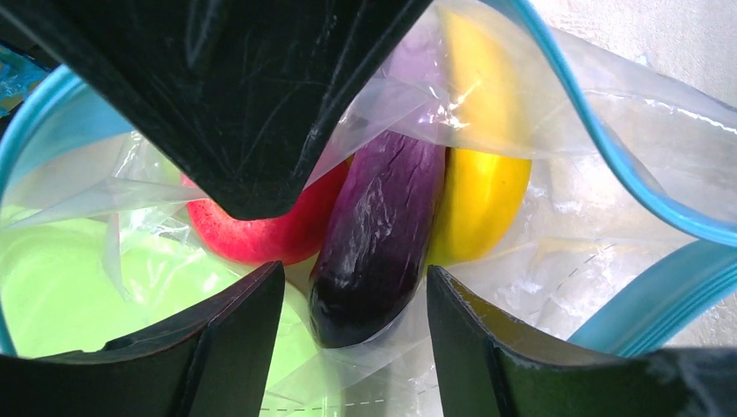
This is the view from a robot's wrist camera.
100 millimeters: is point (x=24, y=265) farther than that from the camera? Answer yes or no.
yes
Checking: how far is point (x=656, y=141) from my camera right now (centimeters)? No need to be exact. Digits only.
24
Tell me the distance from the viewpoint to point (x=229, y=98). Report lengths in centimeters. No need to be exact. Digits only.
5
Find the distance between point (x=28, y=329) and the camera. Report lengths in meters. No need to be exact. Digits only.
0.31
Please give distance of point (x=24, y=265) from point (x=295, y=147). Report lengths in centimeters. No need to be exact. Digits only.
38
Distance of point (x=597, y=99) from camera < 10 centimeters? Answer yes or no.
no
